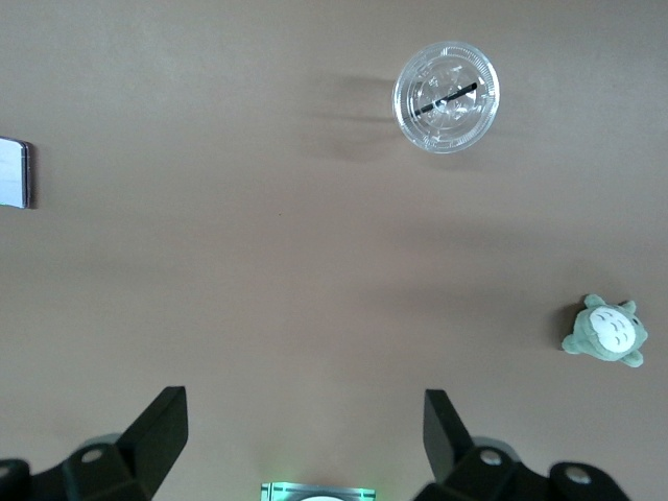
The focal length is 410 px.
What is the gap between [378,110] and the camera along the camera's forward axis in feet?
1.665

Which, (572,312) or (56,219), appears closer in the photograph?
(56,219)

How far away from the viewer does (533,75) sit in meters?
0.498

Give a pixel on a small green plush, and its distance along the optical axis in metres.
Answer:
(607, 332), 0.534 metres

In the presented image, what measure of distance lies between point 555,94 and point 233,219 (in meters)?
0.445

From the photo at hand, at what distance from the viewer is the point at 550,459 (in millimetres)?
657

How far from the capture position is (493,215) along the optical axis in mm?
546

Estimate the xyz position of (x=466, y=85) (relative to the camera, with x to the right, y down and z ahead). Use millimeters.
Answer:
(119, -154, 371)

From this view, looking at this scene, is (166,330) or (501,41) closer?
(501,41)

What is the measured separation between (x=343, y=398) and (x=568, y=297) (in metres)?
0.363

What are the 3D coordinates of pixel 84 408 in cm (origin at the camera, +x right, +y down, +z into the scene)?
(-39.3, 24.4, 62.2)

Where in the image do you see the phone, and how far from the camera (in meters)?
[13, 173], 0.507 meters

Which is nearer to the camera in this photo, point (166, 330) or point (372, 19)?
point (372, 19)

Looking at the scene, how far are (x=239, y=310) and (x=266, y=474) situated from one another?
29.3 centimetres

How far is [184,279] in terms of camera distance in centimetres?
56.6

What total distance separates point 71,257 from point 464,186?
0.547m

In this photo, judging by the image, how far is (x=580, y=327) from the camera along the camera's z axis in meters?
0.559

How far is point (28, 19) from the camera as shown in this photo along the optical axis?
1.559 ft

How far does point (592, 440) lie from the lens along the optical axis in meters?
0.648
